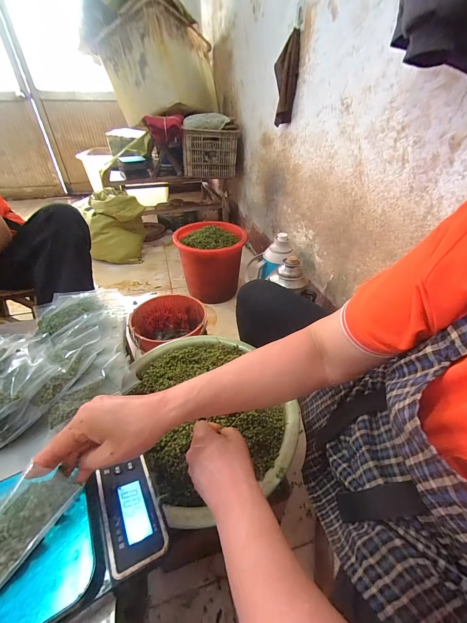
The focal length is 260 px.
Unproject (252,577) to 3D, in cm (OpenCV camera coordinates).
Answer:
(1.6, 22.2, 21.7)

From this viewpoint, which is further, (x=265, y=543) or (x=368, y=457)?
(x=368, y=457)

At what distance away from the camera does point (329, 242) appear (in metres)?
1.035

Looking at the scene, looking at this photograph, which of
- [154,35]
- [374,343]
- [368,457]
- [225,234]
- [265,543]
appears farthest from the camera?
[154,35]

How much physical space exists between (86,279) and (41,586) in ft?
2.501

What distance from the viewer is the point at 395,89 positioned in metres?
0.666

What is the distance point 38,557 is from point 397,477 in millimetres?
401

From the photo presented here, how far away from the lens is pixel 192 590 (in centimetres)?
58.6

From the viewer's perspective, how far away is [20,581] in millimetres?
236

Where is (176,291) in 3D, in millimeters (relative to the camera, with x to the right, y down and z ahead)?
(-340, -117, 1561)

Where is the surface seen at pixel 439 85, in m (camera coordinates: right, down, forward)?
(0.451, -0.494, 0.569)

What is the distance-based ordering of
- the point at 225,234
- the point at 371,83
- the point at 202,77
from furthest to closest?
the point at 202,77 → the point at 225,234 → the point at 371,83

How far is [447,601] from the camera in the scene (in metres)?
0.258

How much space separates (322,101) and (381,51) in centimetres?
27.7

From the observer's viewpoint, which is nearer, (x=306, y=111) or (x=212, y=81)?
(x=306, y=111)

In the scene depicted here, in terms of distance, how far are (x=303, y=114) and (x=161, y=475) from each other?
1307mm

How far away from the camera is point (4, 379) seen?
1.211ft

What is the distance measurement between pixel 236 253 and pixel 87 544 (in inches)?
44.06

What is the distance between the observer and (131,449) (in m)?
0.256

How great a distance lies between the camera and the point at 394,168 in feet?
2.316

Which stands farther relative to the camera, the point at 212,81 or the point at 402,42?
the point at 212,81

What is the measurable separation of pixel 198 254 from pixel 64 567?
1085 mm

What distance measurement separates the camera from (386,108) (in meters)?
0.701
